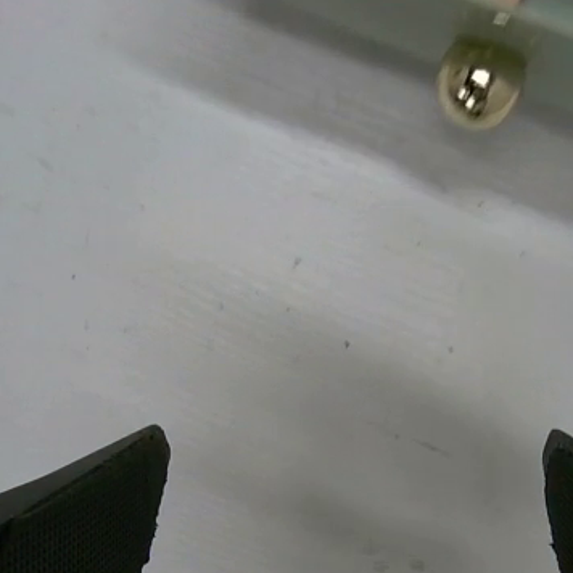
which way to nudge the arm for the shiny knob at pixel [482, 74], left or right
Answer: right
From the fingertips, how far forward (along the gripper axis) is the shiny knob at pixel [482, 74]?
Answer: 0.076 m
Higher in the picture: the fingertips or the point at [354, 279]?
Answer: the point at [354, 279]
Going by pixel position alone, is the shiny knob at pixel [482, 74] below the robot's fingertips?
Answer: no
